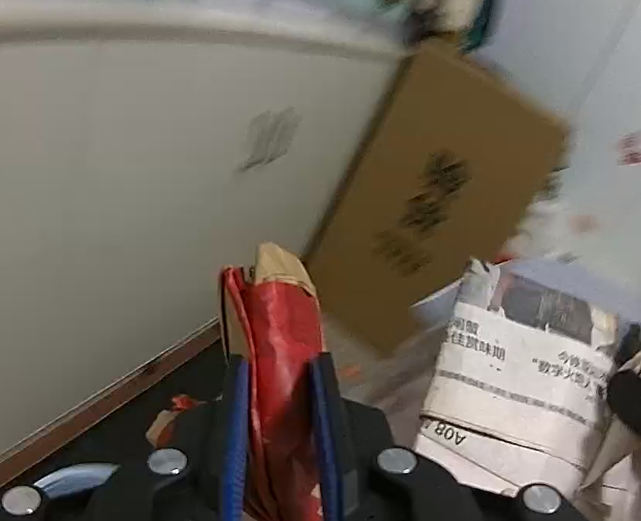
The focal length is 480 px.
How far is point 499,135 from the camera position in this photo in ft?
3.515

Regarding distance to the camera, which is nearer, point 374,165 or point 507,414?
point 507,414

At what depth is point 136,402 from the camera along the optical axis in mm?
945

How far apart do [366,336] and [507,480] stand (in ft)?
4.209

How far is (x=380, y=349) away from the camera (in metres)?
1.409

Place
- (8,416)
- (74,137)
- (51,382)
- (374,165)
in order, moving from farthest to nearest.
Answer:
(374,165) > (51,382) > (8,416) > (74,137)

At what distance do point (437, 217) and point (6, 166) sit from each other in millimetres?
1030

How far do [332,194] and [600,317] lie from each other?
1124mm

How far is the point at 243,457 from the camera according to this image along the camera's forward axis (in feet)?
0.269

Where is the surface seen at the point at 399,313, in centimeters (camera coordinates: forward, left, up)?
(134.3, -22.6, -15.2)

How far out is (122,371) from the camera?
2.852 ft

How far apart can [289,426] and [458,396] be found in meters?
0.082

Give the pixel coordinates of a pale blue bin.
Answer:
(76,488)

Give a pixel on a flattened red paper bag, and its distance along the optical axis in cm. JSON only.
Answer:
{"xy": [282, 383], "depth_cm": 11.2}

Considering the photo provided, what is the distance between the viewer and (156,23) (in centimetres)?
43.0

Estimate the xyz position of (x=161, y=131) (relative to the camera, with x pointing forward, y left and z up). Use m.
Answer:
(0.548, 0.193, 0.158)

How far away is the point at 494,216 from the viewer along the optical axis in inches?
45.08

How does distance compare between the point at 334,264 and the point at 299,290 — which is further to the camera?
the point at 334,264

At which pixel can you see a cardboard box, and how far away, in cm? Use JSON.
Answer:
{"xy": [443, 213], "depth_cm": 119.7}

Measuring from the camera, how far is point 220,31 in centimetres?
52.2
